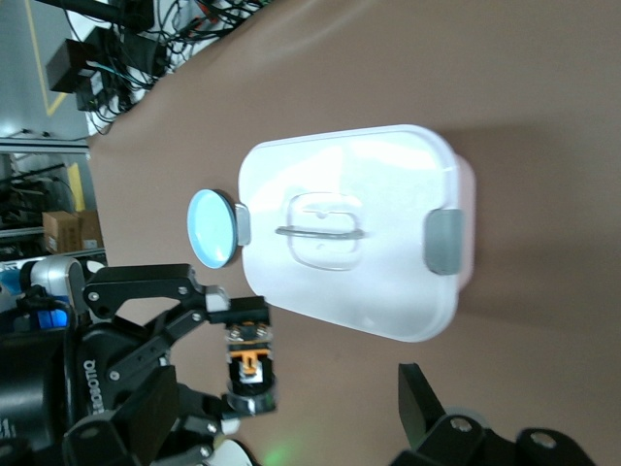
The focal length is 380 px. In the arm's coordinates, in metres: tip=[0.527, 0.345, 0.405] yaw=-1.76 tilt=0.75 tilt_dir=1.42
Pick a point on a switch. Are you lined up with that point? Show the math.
Switch: pixel (247, 362)
Spot straight below the gripper: (524, 245)
Offset right in the image ≈ -0.060 m
Offset up in the image ≈ -0.025 m
Image right, in the arm's axes = (cos(yaw), sin(yaw)) = (cos(-1.76), sin(-1.76)) = (-0.188, -0.982)
Image up, in the arm's axes = (-sin(yaw), cos(yaw)) = (0.982, -0.188)
Move = offset right * image right + offset up * image up = -0.060 * (-0.188, -0.982) + (-0.025) * (0.982, -0.188) = (-0.013, 0.064) m
Target = tip + move = (0.527, 0.345) + (-0.013, 0.064) = (0.514, 0.409) m
Distance to move = sqrt((-0.013)^2 + 0.064^2) = 0.065 m
Lined up (within 0.02 m)? 0.065 >= 0.02, so no
